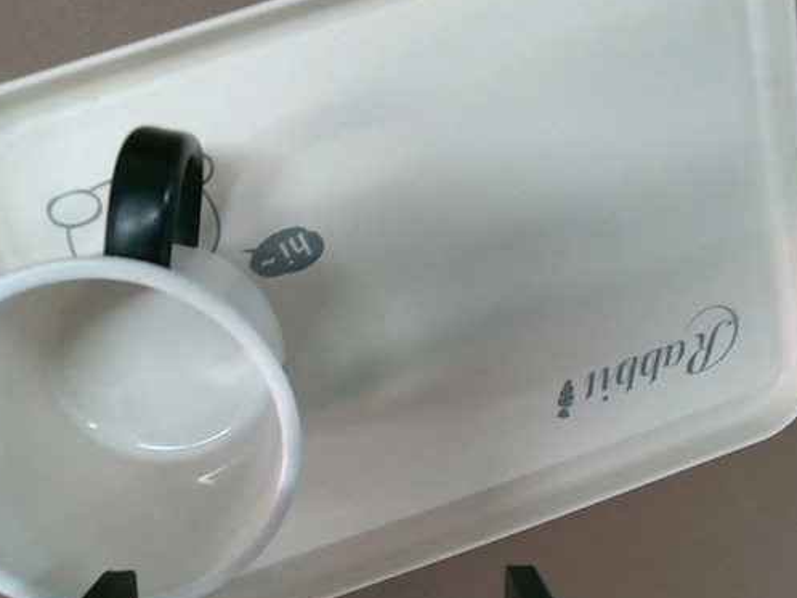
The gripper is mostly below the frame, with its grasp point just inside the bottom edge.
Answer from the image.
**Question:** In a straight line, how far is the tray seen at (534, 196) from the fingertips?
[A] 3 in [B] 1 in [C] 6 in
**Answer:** [C]

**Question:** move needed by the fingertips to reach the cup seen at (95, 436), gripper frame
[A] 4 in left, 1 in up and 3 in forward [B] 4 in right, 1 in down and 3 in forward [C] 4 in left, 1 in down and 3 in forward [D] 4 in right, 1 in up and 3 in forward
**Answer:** [A]

